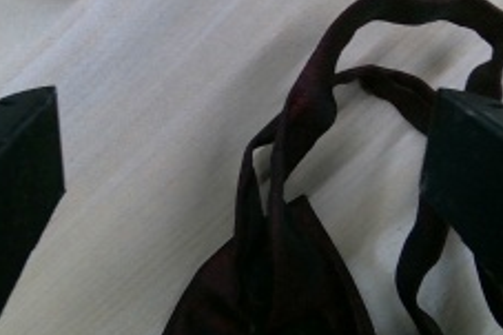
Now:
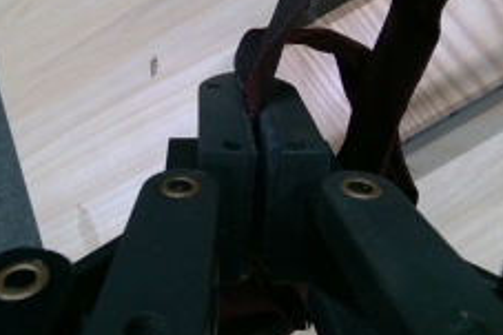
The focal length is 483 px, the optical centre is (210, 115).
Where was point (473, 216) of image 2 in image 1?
out of view
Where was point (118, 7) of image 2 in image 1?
out of view
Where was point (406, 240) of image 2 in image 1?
on the gripper
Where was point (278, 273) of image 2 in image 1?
on the gripper
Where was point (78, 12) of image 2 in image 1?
out of view
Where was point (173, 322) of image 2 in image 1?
on the gripper
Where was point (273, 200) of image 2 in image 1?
on the gripper
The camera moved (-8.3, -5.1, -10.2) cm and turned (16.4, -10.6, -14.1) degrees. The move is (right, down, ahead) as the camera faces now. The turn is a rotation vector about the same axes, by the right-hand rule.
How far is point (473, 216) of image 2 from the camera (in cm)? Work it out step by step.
Same point in image 1: out of view, so can't triangulate
Estimated depth: about 24.1 cm
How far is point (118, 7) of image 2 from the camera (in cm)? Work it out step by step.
Same point in image 1: out of view, so can't triangulate
Estimated depth: about 35.3 cm
